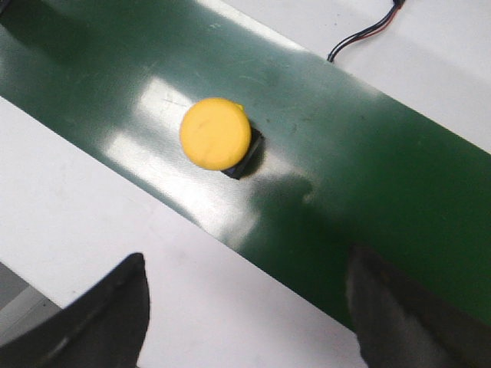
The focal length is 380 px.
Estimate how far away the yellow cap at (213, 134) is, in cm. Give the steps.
Actual span ≈ 3.8 cm
Edges: (179, 134), (251, 134)
Apparent span = 251 - 179 = 72 px
Depth = focal length · actual span / apparent span = 380 · 3.8 / 72 = 20.1 cm
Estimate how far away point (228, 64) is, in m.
0.27
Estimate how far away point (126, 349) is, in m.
0.10
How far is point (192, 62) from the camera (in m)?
0.27
